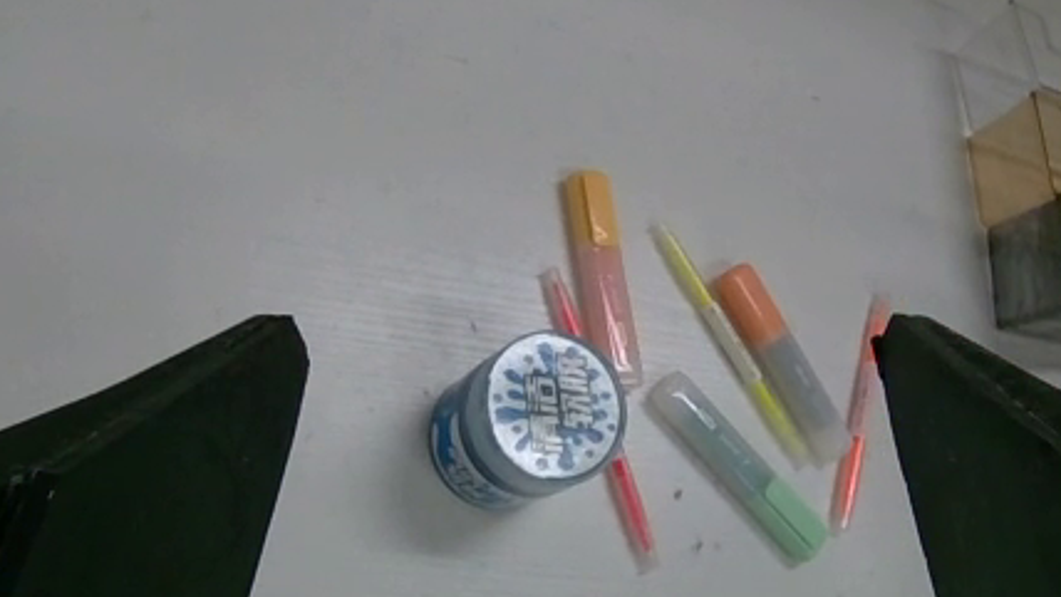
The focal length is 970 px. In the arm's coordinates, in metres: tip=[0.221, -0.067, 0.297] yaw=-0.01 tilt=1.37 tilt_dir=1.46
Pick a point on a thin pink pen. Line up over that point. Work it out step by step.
Thin pink pen: pixel (630, 506)
Where the gripper would land: (281, 560)
Gap right in the picture ≈ 0.156 m
Gap up in the picture ≈ 0.033 m
Picture right, in the arm's axes = (cos(yaw), sin(yaw)) = (cos(-0.01), sin(-0.01)) = (1.000, -0.010)
Picture up, in the arm's axes = (-sin(yaw), cos(yaw)) = (0.010, 1.000)
Move = gap right × picture right + gap up × picture up = 0.156 × (1.000, -0.010) + 0.033 × (0.010, 1.000) = (0.156, 0.031) m
Target = tip + move = (0.221, -0.067) + (0.156, 0.031) = (0.377, -0.036) m
Distance to move = √(0.156² + 0.031²) = 0.159 m
Lined up to begin with (within 0.02 m)? 0.159 ≥ 0.02, so no
